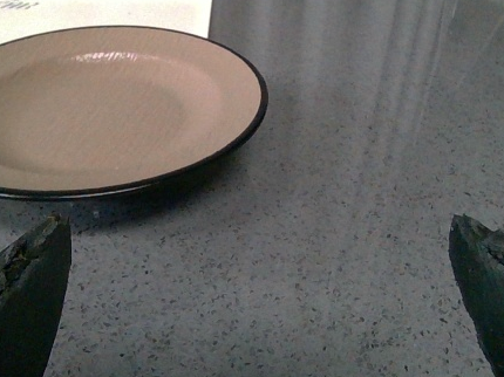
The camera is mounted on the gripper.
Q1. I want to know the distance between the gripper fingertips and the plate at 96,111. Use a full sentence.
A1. The distance separating the plate at 96,111 from the fingertips is 0.255m.

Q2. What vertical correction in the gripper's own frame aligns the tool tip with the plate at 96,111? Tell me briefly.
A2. Move the gripper 0.091m down.

